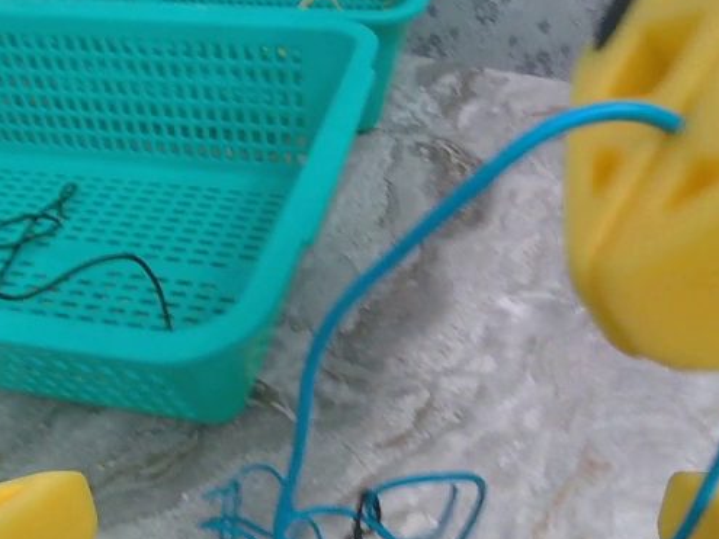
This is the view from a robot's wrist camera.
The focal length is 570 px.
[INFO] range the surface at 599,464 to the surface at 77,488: 9.1 inches
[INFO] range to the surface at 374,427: 10.7 inches
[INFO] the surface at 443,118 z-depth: 18.5 inches
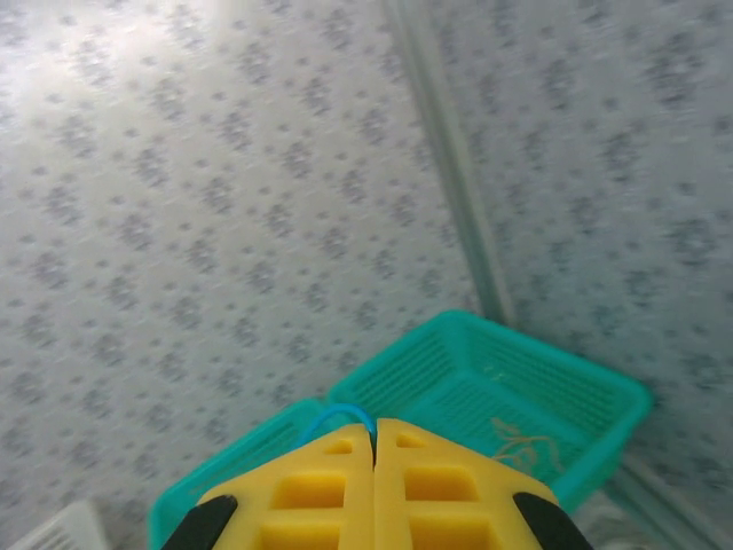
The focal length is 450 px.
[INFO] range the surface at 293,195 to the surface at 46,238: 12.4 inches
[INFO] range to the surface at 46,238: 21.9 inches
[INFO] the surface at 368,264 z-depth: 26.9 inches
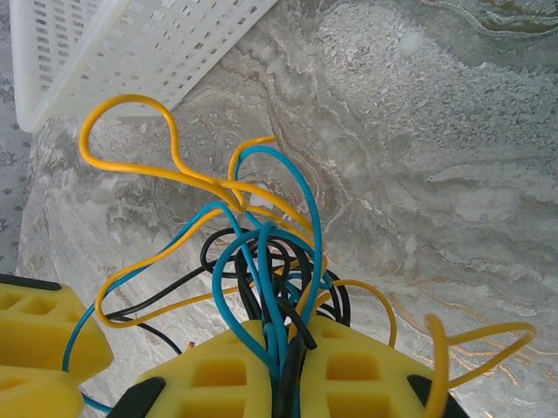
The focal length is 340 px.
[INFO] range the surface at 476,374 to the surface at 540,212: 2.9 inches
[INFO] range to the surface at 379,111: 7.3 inches
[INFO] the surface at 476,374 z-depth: 5.6 inches
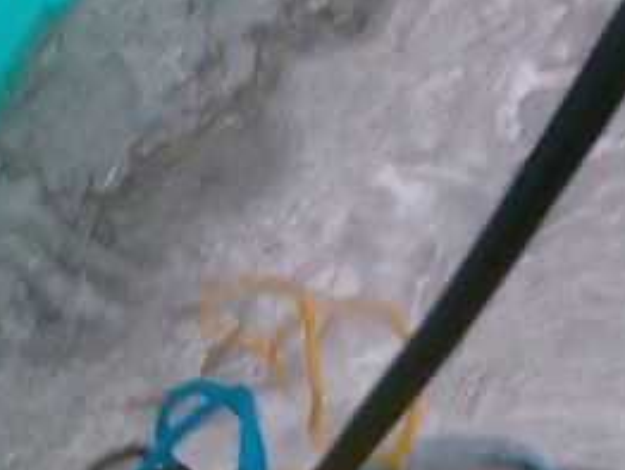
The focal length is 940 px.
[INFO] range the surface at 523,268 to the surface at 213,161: 4.0 inches
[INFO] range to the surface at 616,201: 12.7 inches
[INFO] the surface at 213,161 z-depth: 11.7 inches
